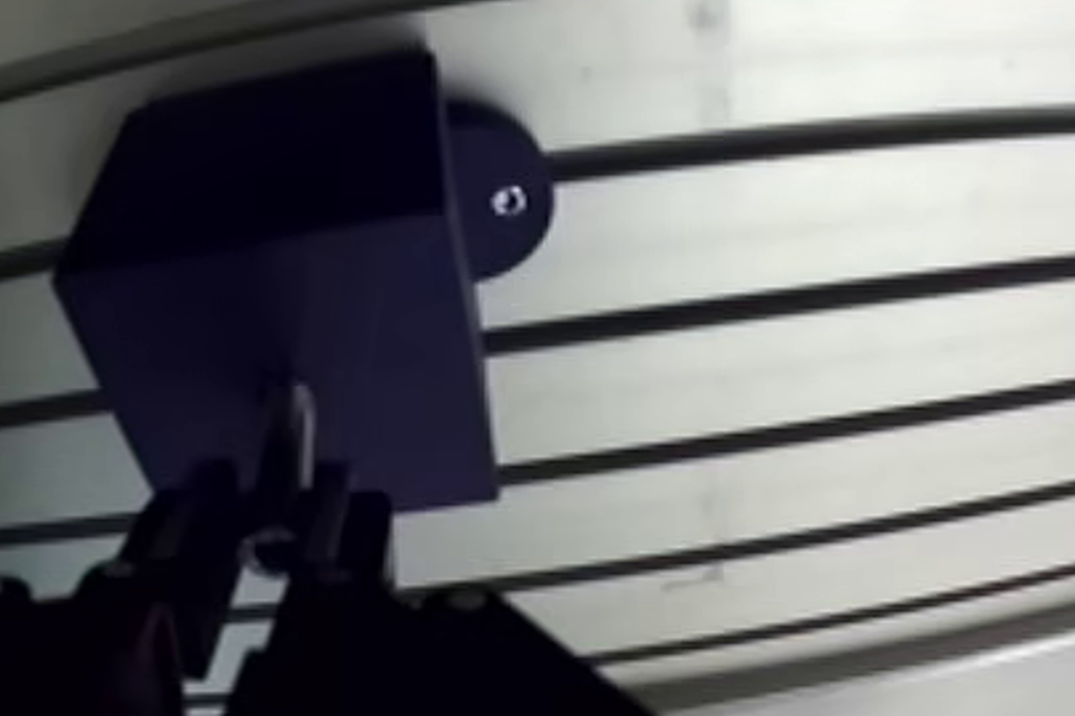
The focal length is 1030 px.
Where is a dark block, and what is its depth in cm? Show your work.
Position in the image: (259, 275)
Edge pixels: (81, 338), (464, 273)
Size in pixels = sqrt((464 - 81)^2 + (338 - 273)^2) = 388 px
Actual size ≈ 7.4 cm
Distance from the camera = focal length * actual size / size in pixels = 1030 * 7.4 / 388 = 19.6 cm
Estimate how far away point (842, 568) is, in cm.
34.7
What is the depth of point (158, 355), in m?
0.191
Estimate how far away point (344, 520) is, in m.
0.158
